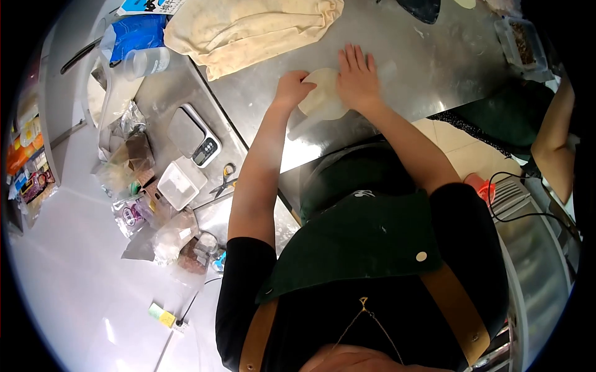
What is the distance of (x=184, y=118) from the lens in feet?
1.577

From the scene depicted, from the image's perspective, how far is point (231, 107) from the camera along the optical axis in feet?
1.564

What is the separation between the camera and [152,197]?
668mm

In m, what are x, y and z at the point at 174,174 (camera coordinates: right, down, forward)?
(-0.499, -0.056, 0.671)

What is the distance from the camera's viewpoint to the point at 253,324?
0.185 m

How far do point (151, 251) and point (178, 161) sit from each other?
0.359m

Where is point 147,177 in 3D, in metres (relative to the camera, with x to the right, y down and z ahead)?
(-0.668, -0.047, 0.664)

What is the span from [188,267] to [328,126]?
923mm

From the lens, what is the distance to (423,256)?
148mm

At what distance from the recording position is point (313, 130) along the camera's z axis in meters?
0.465

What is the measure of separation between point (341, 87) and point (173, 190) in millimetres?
741

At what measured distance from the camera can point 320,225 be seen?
10.20 inches

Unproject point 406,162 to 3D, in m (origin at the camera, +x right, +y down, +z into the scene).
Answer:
(0.211, -0.049, 0.318)

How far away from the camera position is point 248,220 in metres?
0.300

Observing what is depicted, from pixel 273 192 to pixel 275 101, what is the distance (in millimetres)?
174

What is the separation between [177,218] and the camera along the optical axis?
734 mm

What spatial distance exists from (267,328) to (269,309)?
0.025 m
